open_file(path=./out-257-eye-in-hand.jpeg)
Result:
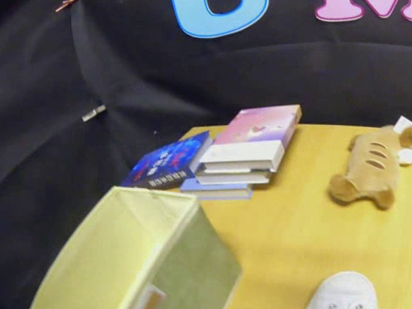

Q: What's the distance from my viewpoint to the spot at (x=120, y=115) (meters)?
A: 1.122 metres
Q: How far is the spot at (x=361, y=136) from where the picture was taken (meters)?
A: 0.474 metres
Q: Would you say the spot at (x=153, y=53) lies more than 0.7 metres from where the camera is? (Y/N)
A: Y
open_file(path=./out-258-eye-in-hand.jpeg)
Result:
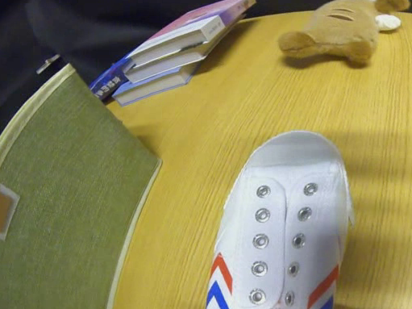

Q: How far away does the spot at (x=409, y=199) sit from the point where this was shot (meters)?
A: 0.147 metres
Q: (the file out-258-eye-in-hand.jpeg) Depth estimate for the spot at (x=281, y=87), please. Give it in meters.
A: 0.322 metres
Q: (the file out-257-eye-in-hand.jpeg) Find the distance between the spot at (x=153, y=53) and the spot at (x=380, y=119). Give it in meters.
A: 0.784 metres
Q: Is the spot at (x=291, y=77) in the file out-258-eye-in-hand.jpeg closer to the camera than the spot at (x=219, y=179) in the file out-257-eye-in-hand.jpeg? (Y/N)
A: Y
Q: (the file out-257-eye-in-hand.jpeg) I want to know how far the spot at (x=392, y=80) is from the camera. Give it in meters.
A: 0.532 metres
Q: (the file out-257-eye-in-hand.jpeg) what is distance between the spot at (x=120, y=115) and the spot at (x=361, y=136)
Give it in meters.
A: 0.961 metres
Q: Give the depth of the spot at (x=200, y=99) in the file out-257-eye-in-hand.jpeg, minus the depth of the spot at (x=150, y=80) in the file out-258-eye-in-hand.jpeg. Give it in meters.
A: 0.488 metres
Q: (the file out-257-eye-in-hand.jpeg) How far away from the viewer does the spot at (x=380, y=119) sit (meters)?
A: 0.608 metres
